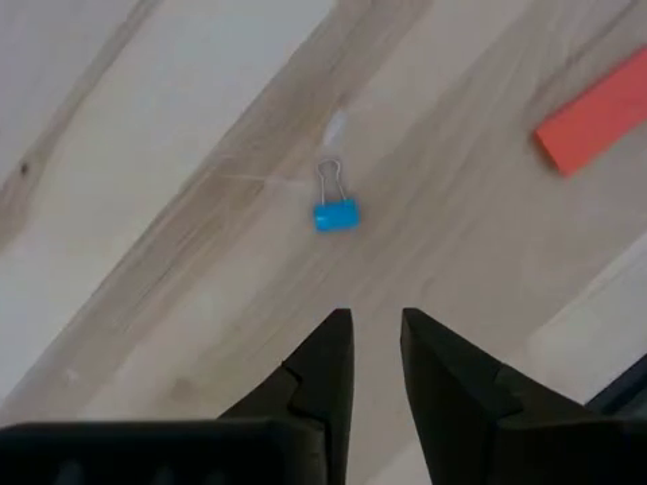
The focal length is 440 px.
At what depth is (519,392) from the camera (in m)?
0.063

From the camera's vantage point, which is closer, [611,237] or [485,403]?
[485,403]

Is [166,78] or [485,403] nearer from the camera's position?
[485,403]

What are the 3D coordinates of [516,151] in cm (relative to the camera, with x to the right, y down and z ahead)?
(6.9, -3.2, 15.3)

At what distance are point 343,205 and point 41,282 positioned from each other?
0.115 metres

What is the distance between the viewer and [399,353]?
17.2 centimetres

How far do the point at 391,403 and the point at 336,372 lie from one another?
11.9 cm

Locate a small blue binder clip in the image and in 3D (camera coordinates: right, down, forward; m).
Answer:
[334, 214], at (0.004, -0.010, 0.153)

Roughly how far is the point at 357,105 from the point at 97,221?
100mm

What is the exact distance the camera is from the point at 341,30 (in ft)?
0.466

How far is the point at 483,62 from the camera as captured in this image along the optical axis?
145 mm

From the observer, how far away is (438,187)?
0.156 m

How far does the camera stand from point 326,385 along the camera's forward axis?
2.65 inches

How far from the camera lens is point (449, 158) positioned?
15.3 centimetres

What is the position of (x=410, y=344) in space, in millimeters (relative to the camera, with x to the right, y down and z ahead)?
(19, 22, 93)

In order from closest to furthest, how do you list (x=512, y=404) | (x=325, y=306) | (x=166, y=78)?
1. (x=512, y=404)
2. (x=166, y=78)
3. (x=325, y=306)

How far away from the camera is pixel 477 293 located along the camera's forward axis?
0.546ft

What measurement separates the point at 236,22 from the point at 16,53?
0.071 meters
